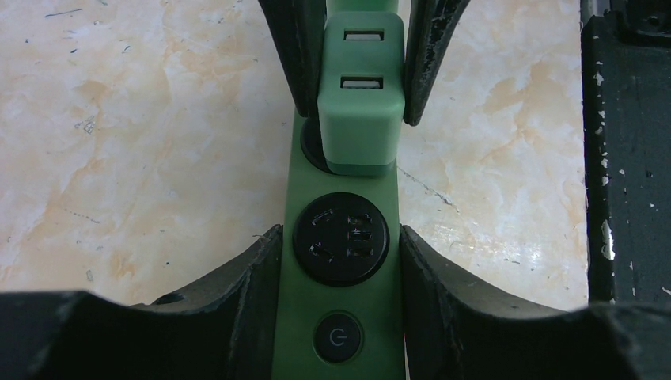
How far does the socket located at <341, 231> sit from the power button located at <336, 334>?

1.4 in

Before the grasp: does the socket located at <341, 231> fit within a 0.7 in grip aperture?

no

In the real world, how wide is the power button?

The power button: about 0.6 in.

